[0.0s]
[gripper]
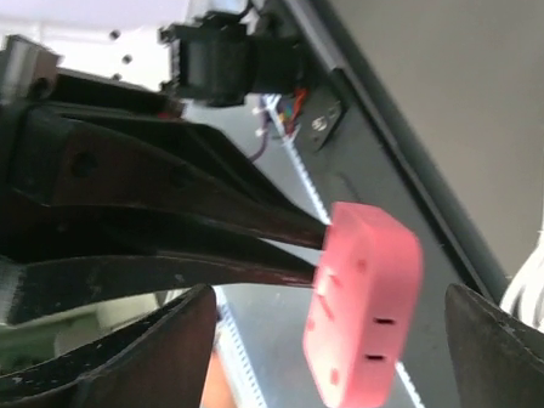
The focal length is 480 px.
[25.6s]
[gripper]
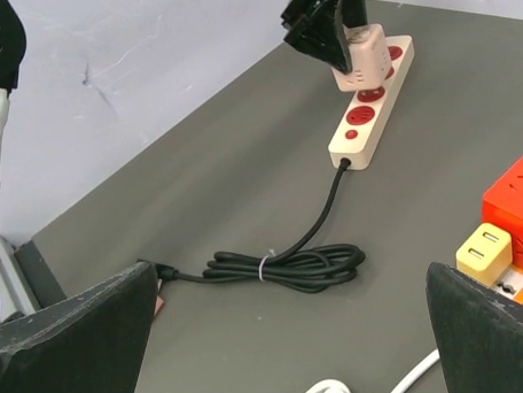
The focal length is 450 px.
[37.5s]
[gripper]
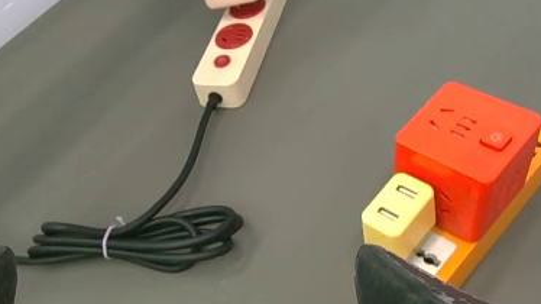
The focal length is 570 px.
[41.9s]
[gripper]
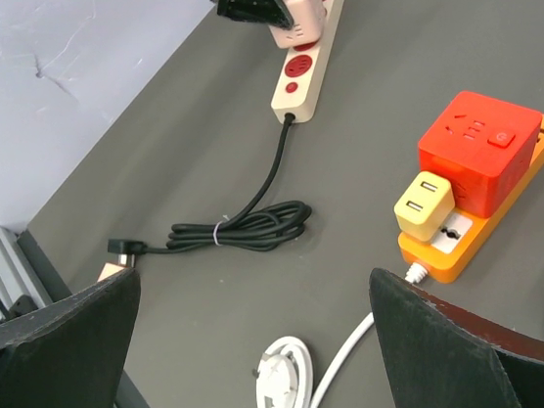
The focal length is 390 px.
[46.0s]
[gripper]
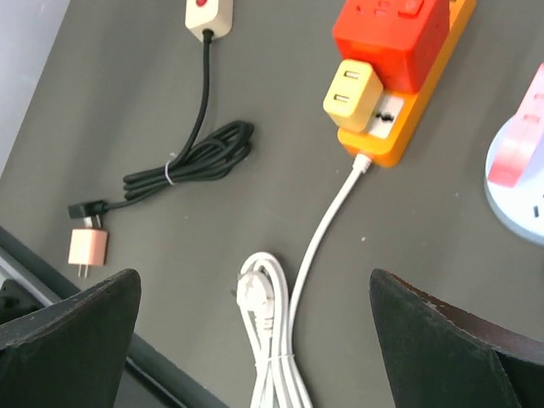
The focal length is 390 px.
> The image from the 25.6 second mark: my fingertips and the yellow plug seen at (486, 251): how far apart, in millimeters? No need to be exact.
233
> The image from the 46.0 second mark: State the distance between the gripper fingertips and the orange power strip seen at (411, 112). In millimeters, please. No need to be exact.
218
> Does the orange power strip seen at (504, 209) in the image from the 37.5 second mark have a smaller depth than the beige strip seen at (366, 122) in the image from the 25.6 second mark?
Yes.
